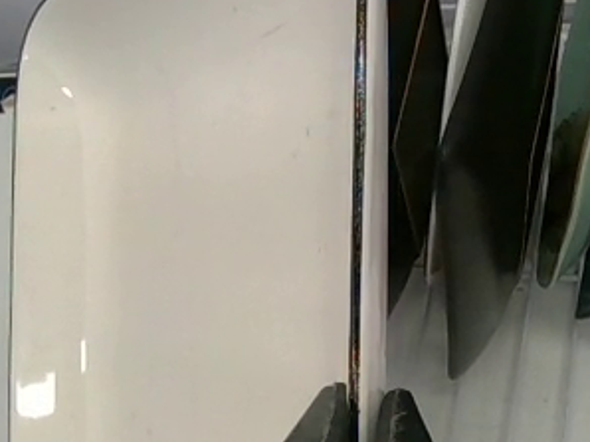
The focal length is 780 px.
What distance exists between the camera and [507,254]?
0.352 m

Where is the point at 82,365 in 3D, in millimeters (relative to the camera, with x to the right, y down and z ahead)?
(-62, 43, 234)

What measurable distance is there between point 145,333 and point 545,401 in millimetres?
273

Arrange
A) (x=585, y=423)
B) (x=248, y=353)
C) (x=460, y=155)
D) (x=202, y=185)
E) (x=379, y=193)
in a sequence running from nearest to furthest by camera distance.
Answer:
(x=379, y=193)
(x=248, y=353)
(x=202, y=185)
(x=460, y=155)
(x=585, y=423)

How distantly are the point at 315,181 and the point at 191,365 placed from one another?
5.9 centimetres

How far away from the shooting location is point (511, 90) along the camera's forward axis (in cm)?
30.6

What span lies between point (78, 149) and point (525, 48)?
17.9cm

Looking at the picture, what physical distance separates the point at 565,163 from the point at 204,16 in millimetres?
172

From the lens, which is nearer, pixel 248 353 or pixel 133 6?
pixel 248 353

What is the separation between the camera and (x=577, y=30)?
1.080 feet

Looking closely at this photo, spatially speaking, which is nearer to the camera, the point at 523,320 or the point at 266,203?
the point at 266,203

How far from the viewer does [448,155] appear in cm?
27.6

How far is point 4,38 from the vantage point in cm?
68.9

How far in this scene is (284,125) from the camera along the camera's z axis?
0.671 feet

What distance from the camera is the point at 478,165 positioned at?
0.953 feet

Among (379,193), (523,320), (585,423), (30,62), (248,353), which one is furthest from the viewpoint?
(523,320)

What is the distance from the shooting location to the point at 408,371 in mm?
451

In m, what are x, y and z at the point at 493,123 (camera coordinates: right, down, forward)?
(0.076, -0.037, 0.295)

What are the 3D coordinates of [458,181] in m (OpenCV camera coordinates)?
(0.060, -0.015, 0.285)

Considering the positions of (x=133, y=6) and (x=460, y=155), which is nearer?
(x=133, y=6)

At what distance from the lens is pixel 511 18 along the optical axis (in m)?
0.312

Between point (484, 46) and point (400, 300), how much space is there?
0.208 m

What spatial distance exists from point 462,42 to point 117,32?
0.438 feet
